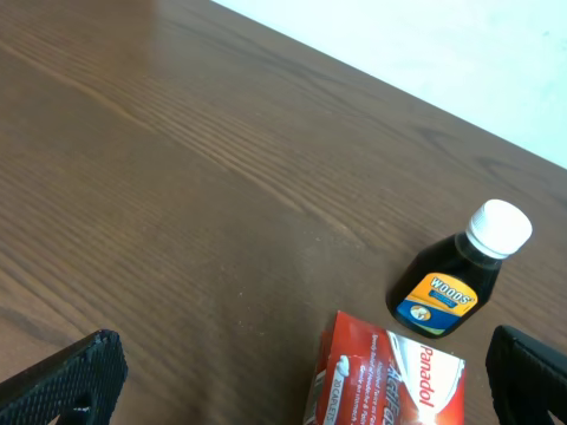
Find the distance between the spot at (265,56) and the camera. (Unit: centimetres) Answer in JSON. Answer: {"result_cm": 54.7}
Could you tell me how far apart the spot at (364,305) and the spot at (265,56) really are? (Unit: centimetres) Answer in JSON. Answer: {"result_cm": 40.2}
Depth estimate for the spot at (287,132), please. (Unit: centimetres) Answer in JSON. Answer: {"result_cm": 42.2}
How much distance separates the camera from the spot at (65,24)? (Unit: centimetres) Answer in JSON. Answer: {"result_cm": 46.8}
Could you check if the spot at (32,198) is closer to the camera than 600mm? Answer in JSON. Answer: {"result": true}
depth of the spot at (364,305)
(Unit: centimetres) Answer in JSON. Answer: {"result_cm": 28.7}
